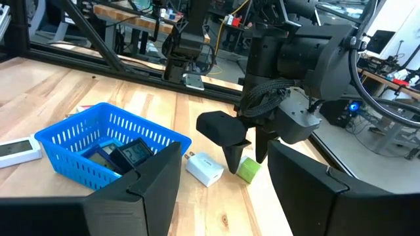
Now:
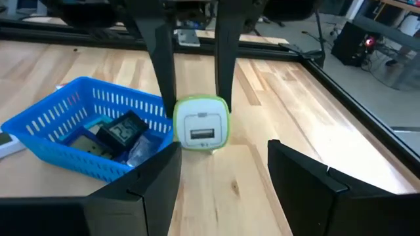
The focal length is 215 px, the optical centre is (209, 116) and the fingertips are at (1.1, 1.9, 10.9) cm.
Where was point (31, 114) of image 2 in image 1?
[58, 128]
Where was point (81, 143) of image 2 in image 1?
[95, 160]
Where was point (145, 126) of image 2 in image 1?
[150, 154]
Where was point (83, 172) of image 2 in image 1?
[92, 187]
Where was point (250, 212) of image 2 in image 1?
out of view
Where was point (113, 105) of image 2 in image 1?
[125, 131]
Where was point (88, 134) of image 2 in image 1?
[101, 153]
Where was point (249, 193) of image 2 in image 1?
[236, 227]
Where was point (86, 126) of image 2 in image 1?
[100, 145]
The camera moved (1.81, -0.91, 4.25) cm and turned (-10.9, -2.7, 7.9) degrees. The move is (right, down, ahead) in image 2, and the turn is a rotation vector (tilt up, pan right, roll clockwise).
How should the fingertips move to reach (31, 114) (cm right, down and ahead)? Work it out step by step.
In image 1: (58, 128)
Lens distortion: small
Without the rotation = (58, 128) rotated by (10.9, 2.7, -7.9) degrees = (73, 107)
Disparity in x = 73 - 31 = 42 px
Pixels from centre = 73 - 209 = -136 px
Depth = (focal length * move right - pixels from centre * move ahead) / disparity = (215 * 1.81 - (-136) * 4.25) / 42 = (389.15 - (-578)) / 42 = 967.15 / 42 = 23.0 cm
Right of the camera ≈ -19.4 cm
Down from the camera ≈ -0.2 cm
Offset = (right, down, depth) - fingertips = (-19.4, -0.2, 23.0) - (1.1, 1.9, 10.9) = (-20.5, -2.1, 12.1) cm
Between the fingers? no
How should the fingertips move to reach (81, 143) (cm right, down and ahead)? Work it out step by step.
In image 1: (95, 160)
Lens distortion: small
Without the rotation = (95, 160) rotated by (10.9, 2.7, -7.9) degrees = (114, 132)
Disparity in x = 114 - 81 = 33 px
Pixels from centre = 114 - 209 = -95 px
Depth = (focal length * move right - pixels from centre * move ahead) / disparity = (215 * 1.81 - (-95) * 4.25) / 33 = (389.15 - (-403.75)) / 33 = 792.9 / 33 = 24.0 cm
Right of the camera ≈ -14.5 cm
Down from the camera ≈ 3.2 cm
Offset = (right, down, depth) - fingertips = (-14.5, 3.2, 24.0) - (1.1, 1.9, 10.9) = (-15.6, 1.3, 13.1) cm
Between the fingers? no
